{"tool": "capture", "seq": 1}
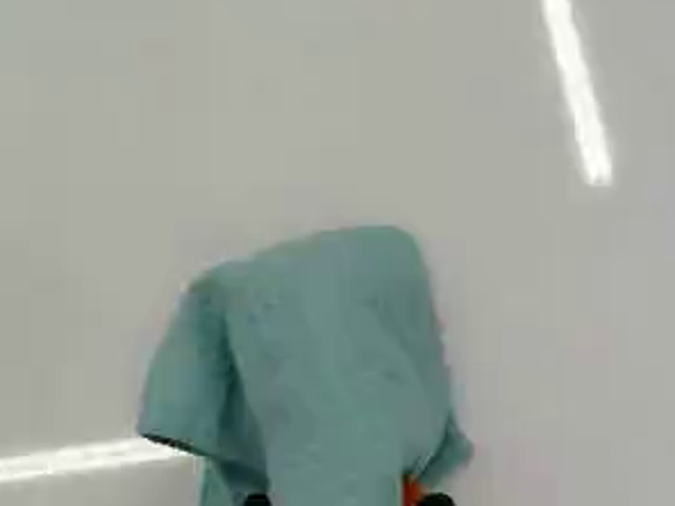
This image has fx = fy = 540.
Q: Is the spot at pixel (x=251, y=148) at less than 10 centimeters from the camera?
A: No.
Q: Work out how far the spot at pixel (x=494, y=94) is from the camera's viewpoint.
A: ~26.3 centimeters.
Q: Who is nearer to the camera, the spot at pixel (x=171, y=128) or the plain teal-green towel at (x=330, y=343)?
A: The plain teal-green towel at (x=330, y=343).
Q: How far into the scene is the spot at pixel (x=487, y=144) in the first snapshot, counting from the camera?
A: ~25.2 centimeters.
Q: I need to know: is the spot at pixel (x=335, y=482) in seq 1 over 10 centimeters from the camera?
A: Yes.
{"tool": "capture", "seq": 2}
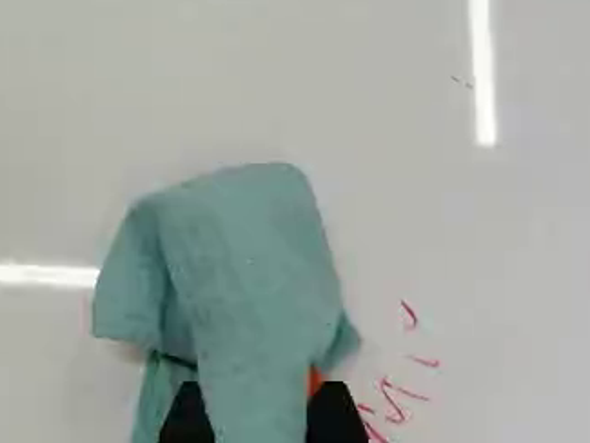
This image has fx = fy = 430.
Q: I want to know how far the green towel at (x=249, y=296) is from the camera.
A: ~16.2 centimeters.
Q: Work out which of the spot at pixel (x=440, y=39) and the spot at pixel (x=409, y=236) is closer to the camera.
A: The spot at pixel (x=409, y=236).
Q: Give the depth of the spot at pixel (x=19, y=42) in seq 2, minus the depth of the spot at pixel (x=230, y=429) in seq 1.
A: 5.4 centimeters.
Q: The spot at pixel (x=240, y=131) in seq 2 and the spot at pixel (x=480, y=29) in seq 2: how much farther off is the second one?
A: ~4.5 centimeters.
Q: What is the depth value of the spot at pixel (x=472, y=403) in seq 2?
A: ~18.9 centimeters.
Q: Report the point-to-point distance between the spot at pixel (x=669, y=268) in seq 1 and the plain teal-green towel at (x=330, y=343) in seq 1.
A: ~14.5 centimeters.
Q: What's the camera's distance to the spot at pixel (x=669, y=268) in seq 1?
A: ~22.3 centimeters.
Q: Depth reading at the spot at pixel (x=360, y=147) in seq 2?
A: ~23.4 centimeters.
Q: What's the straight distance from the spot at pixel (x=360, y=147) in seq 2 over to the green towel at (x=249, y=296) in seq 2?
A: ~10.8 centimeters.
